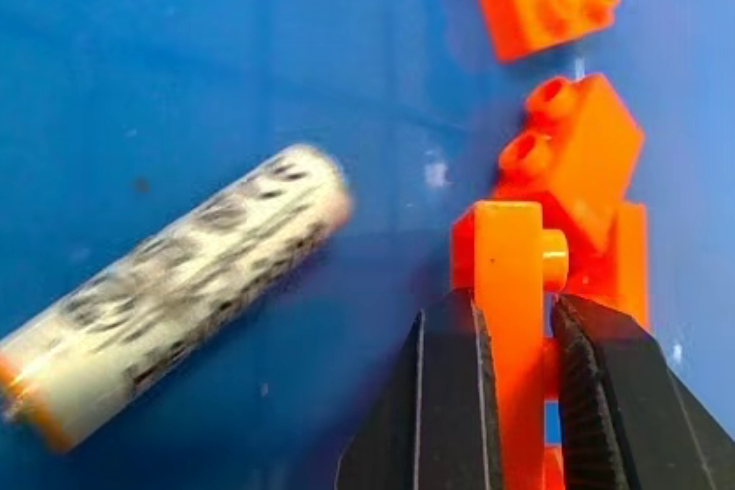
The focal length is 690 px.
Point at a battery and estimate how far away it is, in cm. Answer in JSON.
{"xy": [105, 343], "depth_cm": 8.1}
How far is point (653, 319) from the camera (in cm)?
13.4
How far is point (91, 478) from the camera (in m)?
0.087
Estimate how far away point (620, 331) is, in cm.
8.5
